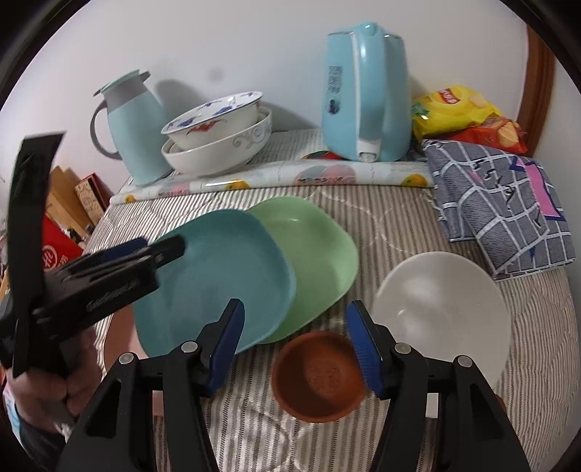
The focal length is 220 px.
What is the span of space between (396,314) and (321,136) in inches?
13.56

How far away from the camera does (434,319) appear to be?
6.74 inches

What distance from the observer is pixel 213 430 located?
141 millimetres

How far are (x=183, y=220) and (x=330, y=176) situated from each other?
0.712ft

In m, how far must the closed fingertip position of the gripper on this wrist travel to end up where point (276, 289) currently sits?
0.04

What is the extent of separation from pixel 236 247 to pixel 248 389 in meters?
0.13

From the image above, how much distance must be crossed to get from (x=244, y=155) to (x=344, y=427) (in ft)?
1.13

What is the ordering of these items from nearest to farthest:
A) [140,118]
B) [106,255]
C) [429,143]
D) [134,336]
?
[106,255]
[134,336]
[429,143]
[140,118]

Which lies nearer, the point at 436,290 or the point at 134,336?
the point at 436,290

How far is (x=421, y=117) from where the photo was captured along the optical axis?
272mm

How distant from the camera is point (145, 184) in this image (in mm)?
380

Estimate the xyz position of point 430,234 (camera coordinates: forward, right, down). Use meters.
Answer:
(0.229, 0.160, -0.015)

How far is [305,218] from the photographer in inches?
9.62

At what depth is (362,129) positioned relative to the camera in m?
0.23

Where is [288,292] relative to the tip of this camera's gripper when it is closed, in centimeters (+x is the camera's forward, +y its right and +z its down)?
(2.4, -0.5, -0.5)

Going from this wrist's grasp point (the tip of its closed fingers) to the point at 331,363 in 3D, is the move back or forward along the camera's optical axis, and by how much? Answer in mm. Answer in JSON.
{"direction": "forward", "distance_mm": 32}

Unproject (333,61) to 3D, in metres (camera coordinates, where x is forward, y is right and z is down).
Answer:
(0.222, 0.052, -0.251)

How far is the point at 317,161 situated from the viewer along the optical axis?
0.30 meters

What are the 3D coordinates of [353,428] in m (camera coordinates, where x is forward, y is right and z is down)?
(0.133, 0.047, 0.148)

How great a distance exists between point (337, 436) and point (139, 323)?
18.8 cm

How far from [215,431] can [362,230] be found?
259mm

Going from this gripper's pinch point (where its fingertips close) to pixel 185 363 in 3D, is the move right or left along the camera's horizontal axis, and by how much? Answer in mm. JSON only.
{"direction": "left", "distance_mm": 39}

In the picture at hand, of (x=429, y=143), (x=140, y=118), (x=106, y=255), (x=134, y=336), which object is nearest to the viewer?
(x=106, y=255)

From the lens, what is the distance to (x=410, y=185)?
0.880ft

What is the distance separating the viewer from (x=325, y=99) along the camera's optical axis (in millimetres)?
273

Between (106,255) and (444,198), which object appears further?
(444,198)
